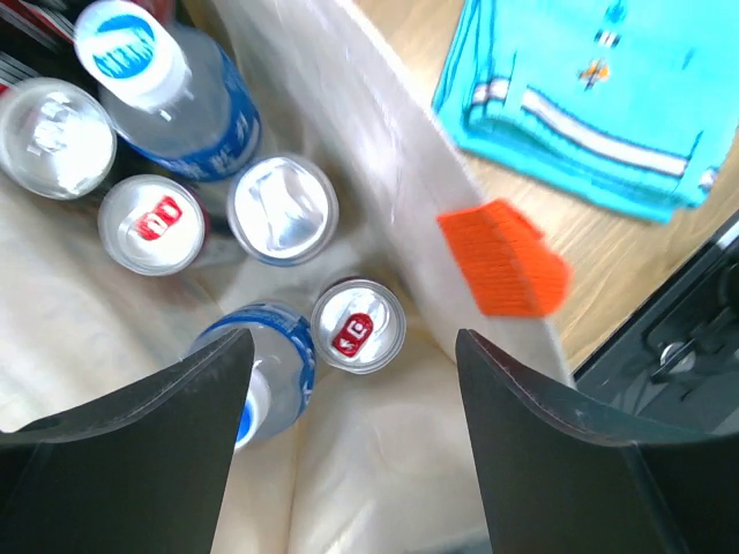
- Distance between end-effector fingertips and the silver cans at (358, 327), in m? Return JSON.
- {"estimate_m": 0.095}
